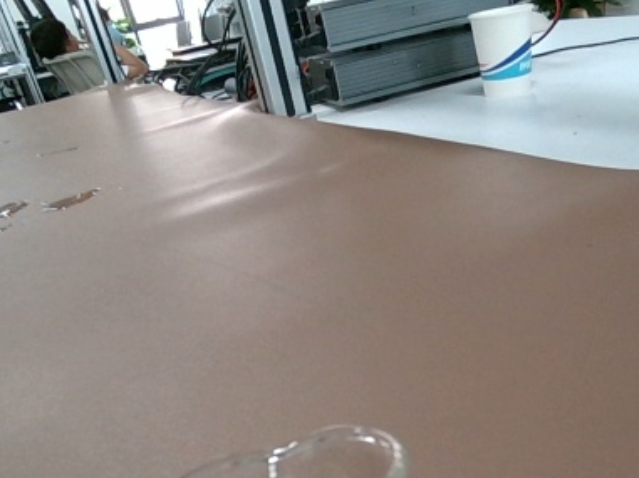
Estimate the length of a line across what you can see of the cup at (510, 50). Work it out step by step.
True size ≈ 5.5 cm
Endpoints: (477, 56), (530, 47)
Size in the image = √((530 - 477)² + (56 - 47)²) = 54 px
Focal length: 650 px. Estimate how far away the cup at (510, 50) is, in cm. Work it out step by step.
Distance from the camera = focal length · true size / size in the image = 650 · 5.5 / 54 = 66.2 cm
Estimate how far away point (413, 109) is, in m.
0.724
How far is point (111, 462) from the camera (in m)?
0.222
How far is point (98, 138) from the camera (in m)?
0.899
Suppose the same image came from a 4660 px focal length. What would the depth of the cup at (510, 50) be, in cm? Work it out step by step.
Distance from the camera = focal length · true size / size in the image = 4660 · 5.5 / 54 = 474.6 cm
